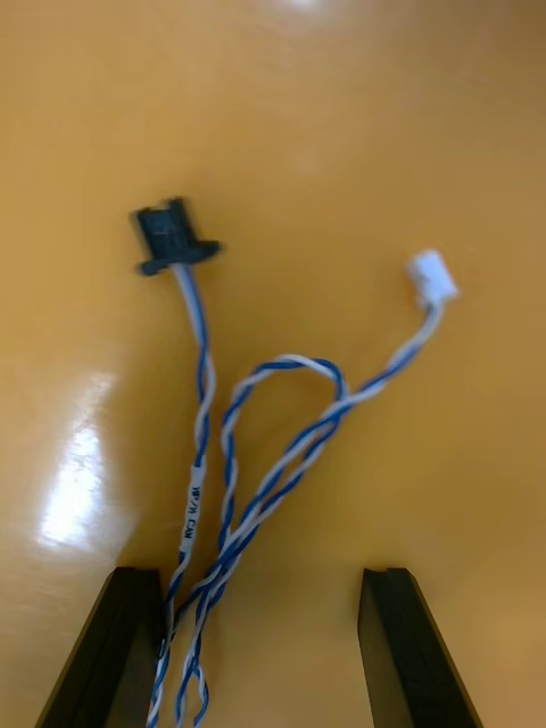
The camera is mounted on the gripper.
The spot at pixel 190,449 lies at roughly ten centimetres from the camera.
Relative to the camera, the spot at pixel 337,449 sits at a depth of ten centimetres.
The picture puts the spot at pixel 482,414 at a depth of nine centimetres.
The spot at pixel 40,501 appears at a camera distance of ten centimetres.
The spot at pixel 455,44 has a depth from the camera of seven centimetres.
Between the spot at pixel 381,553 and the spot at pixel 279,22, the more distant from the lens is the spot at pixel 381,553.
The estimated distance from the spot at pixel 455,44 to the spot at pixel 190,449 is nine centimetres.
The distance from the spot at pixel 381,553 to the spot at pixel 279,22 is eleven centimetres.
